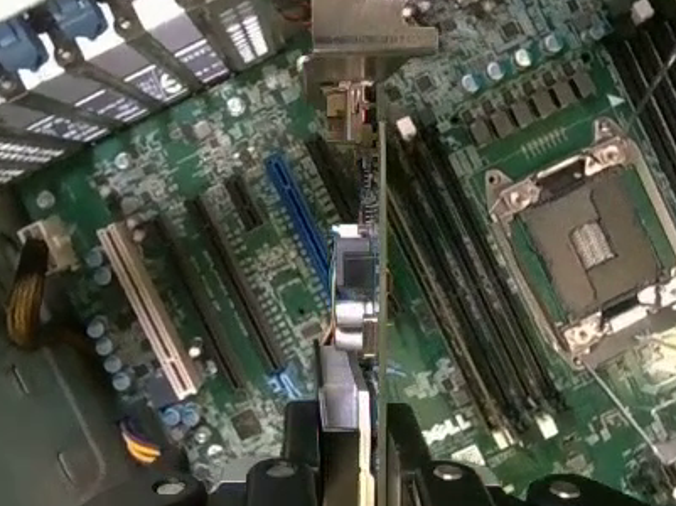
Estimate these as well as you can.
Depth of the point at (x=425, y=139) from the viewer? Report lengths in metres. 0.304 m.
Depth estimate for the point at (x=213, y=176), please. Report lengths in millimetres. 306 mm.
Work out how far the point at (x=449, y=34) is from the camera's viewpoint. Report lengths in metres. 0.303 m.
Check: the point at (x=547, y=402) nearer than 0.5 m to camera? Yes.
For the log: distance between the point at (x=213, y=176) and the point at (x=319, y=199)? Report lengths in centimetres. 5.1 cm.
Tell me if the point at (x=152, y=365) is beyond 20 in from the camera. No.
